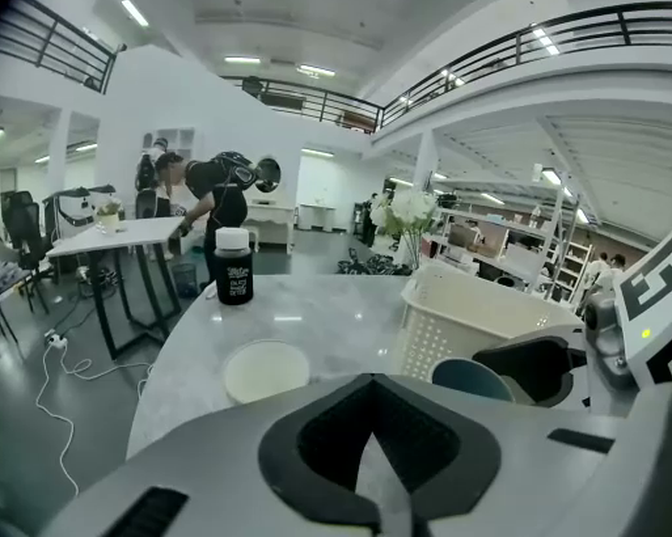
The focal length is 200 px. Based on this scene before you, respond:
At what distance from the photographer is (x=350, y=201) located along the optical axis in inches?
217.13

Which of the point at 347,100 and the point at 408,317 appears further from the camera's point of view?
the point at 347,100

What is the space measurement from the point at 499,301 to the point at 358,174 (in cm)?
570.5

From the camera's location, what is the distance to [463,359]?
0.500 feet

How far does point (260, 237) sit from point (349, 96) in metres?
3.946

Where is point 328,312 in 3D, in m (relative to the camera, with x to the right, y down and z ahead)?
(-0.019, 0.099, 0.444)

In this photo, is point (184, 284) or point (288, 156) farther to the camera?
point (288, 156)

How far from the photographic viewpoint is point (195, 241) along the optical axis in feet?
9.893

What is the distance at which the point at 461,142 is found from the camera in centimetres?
286.3

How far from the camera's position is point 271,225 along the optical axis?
3.279 meters

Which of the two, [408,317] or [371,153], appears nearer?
[408,317]

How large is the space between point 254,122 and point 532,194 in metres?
3.972

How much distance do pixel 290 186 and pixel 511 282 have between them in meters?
3.454

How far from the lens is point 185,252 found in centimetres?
275.5

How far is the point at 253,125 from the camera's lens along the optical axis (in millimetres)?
2799

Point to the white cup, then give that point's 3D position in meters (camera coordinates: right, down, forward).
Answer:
[267,370], at (-0.064, 0.091, 0.167)

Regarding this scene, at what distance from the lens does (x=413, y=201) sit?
394 millimetres

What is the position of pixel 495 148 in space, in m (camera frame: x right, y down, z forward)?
(2.709, -2.195, 2.527)
